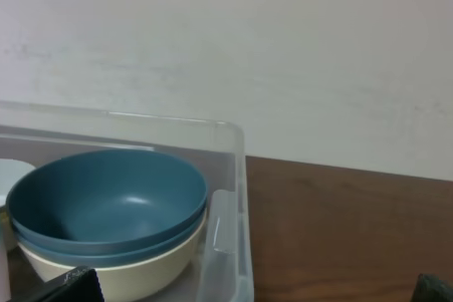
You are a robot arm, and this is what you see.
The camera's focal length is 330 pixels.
### Compute the distance along the gripper's forward axis from the finger tips to the big blue bowl at pixel 104,195.
approx. 23.6 cm

### how far to the cream bowl at pixel 150,272 from the fingertips
approx. 18.1 cm

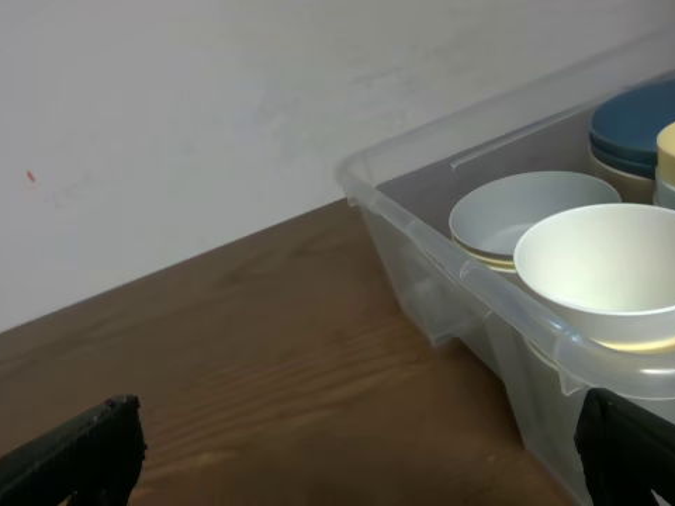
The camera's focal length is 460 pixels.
### Compute the distance along the gripper's forward axis from the finger tips to the container at pixel 460,267.
approx. 10.3 cm

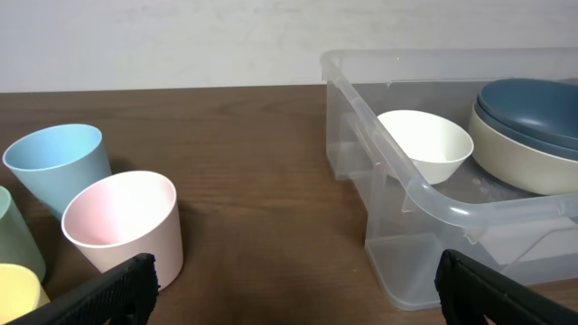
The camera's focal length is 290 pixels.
### Compute the distance along the gripper's forward axis from the finger tips to the pink cup at pixel 122,221.
approx. 13.4 cm

